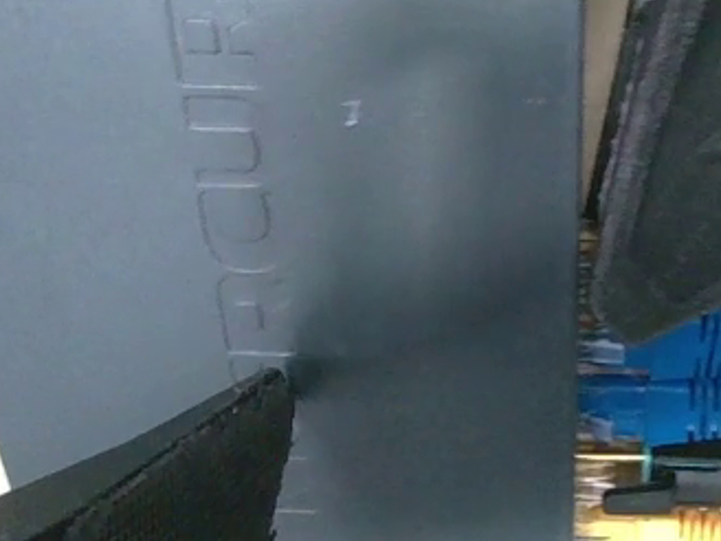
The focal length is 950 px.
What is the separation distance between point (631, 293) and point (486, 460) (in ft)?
0.129

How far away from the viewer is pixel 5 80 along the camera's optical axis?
0.455 ft

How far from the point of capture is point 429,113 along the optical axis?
12.6 centimetres

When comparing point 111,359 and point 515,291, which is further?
point 111,359

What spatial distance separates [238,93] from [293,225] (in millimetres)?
20

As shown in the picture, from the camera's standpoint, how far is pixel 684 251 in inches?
5.04

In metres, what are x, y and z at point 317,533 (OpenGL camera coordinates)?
(-0.006, -0.045, -0.171)

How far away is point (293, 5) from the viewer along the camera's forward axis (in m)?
0.123

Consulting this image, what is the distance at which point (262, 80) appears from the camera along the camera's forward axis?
130mm

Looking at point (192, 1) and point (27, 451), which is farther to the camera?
point (27, 451)

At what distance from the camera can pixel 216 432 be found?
0.394 feet

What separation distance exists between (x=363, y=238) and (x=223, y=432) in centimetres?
3.4

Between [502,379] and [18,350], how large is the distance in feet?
0.247

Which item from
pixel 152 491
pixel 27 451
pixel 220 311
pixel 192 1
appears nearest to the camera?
pixel 152 491

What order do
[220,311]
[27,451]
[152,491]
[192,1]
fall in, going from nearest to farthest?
[152,491], [192,1], [220,311], [27,451]

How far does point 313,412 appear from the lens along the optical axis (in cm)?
15.7

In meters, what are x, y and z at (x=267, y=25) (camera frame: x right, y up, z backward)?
(-0.011, 0.031, -0.125)

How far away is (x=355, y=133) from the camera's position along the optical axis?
130 mm

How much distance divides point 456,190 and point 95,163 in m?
0.050

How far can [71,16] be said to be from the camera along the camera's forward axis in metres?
0.131

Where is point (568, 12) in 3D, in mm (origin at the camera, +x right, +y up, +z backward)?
(26, 32, -115)

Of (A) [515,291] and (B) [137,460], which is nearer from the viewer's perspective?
(B) [137,460]

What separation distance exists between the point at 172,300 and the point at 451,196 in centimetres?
4.7
